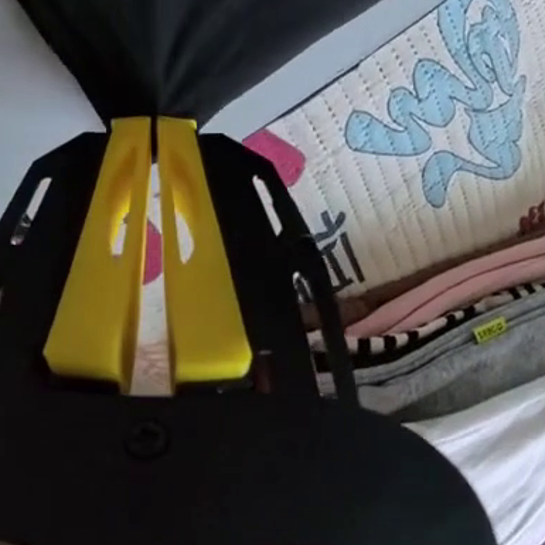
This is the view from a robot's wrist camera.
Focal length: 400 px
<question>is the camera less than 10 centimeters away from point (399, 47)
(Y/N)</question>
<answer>N</answer>
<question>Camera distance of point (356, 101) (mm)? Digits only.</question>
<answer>253</answer>
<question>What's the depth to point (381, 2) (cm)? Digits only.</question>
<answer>21.0</answer>
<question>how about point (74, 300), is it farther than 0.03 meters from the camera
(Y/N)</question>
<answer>Y</answer>
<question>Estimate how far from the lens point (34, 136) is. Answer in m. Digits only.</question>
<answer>0.178</answer>
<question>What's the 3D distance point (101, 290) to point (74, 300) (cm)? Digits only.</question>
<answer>0.5</answer>
